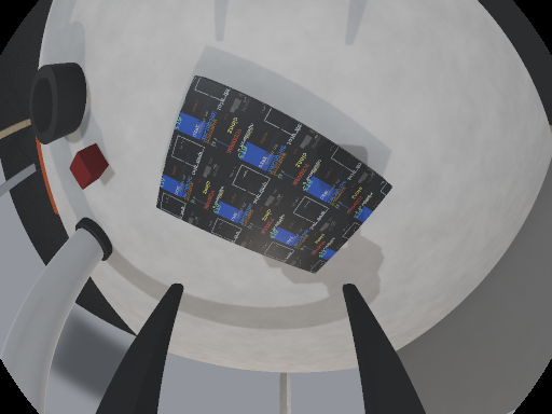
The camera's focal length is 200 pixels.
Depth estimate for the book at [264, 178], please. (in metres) Roughly 0.169 m.
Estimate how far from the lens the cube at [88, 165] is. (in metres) Roughly 0.151 m.
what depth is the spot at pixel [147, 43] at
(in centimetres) Roughly 11.5 cm.
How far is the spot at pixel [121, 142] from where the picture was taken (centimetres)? Roughly 17.0 cm.
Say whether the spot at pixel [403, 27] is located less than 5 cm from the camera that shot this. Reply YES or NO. NO.
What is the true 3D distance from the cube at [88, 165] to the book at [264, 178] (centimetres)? Roughly 21.2 cm.
